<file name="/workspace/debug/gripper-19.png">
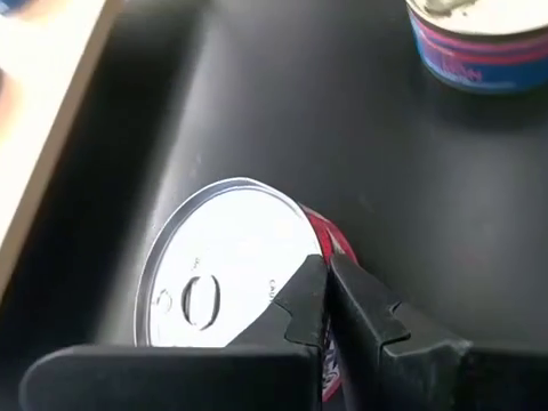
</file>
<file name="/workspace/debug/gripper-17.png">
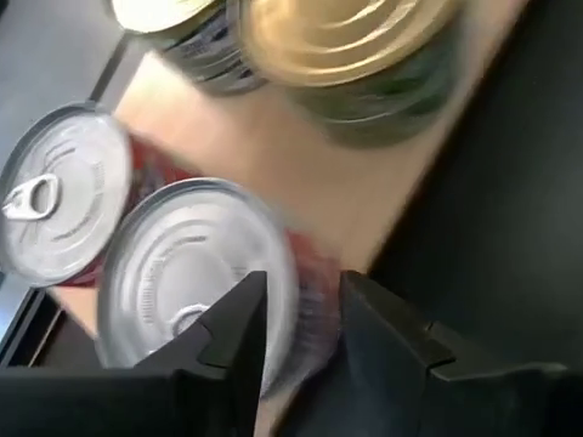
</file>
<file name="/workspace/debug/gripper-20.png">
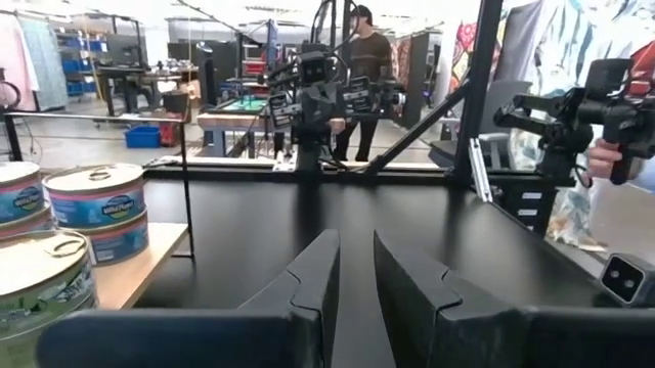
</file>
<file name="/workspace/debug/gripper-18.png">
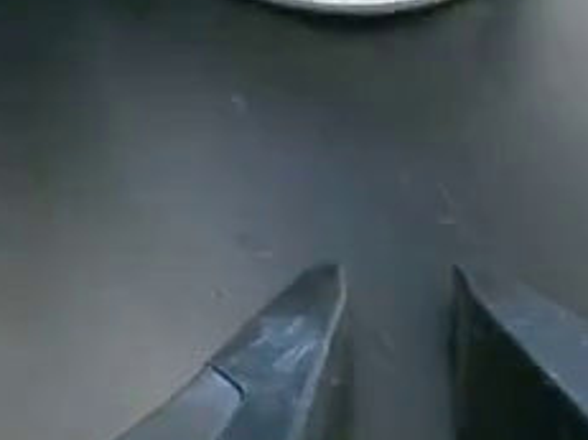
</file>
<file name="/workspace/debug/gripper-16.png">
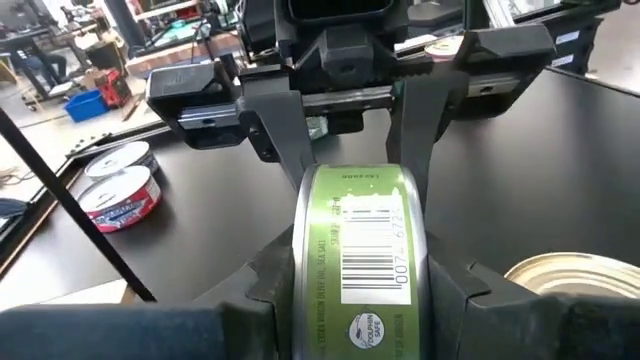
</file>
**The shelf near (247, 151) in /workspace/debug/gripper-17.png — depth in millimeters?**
Roughly 212 mm.

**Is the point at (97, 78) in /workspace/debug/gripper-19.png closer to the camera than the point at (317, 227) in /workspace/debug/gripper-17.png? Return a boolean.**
False

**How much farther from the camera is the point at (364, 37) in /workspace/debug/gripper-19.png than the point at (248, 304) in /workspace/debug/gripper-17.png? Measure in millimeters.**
125 mm.

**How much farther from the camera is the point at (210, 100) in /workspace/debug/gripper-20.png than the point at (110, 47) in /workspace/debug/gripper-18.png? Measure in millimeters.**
2442 mm.

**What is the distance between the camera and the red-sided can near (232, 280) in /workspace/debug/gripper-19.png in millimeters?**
Roughly 128 mm.

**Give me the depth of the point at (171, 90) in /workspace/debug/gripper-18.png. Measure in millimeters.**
Roughly 129 mm.

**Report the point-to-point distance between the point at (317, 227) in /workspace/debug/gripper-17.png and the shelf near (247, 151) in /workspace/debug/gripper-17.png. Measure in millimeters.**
Roughly 60 mm.

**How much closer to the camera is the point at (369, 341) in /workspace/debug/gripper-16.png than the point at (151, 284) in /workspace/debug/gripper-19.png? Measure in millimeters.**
76 mm.

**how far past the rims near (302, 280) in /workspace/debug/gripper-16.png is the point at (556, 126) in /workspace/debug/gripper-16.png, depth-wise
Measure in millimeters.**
Roughly 263 mm.

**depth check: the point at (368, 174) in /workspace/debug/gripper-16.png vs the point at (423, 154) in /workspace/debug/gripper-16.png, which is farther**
The point at (423, 154) in /workspace/debug/gripper-16.png.

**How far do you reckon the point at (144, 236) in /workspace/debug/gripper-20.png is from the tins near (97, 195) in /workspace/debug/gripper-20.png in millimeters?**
Roughly 70 mm.

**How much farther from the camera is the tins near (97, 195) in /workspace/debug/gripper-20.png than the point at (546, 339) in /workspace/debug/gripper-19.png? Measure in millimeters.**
194 mm.

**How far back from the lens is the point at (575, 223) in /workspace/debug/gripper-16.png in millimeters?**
Roughly 239 mm.

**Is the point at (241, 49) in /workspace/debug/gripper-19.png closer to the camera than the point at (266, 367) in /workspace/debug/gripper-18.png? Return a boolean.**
False

